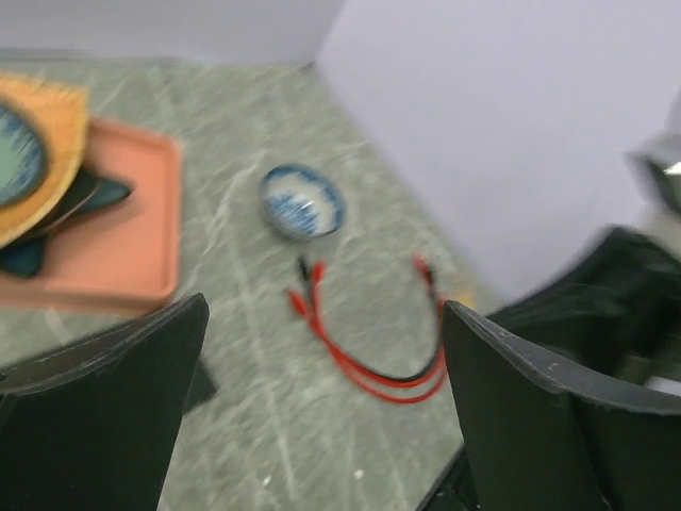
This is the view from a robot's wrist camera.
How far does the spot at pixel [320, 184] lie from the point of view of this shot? approx. 60.3 cm
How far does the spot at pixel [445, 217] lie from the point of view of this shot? approx. 81.7 cm
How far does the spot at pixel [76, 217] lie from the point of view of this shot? approx. 43.0 cm
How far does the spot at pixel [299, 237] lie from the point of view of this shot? approx. 54.5 cm
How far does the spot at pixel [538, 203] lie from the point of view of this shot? approx. 69.7 cm
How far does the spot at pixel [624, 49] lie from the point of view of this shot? approx. 55.8 cm
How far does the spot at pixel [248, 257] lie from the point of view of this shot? approx. 53.3 cm
